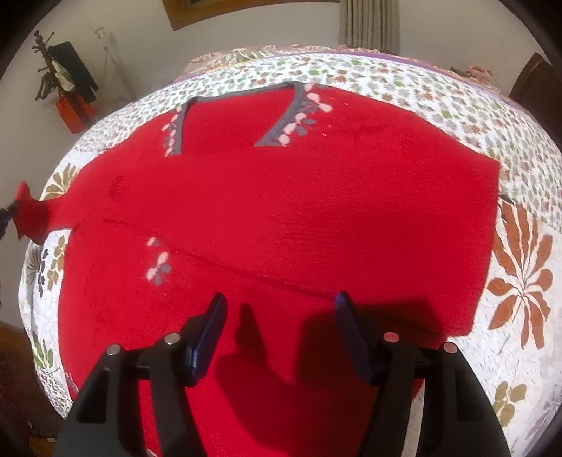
1. Compared with point [322, 165], is point [263, 322] closer to the camera?
A. Yes B. No
A
2. How far is the red knit sweater at pixel [281, 211] from where the picture was taken?
A. 6.1 in B. 8.8 in
A
3. the depth at point [263, 200]?
A. 3.0 in B. 6.3 in
B
4. Can you tell me which is farther away, point [194, 345] or point [198, 245]?
A. point [198, 245] B. point [194, 345]
A
5. Between point [198, 245] and the red knit sweater at pixel [281, 211], what's the distance?
A. 1.3 in B. 2.8 in
B
6. Of point [373, 260] and point [210, 164], which is a longer way from the camera?
A. point [210, 164] B. point [373, 260]
A
7. In three-dimensional space, how far apart are point [263, 200] and point [263, 322]?
A. 6.1 in B. 1.9 in C. 3.5 in
C
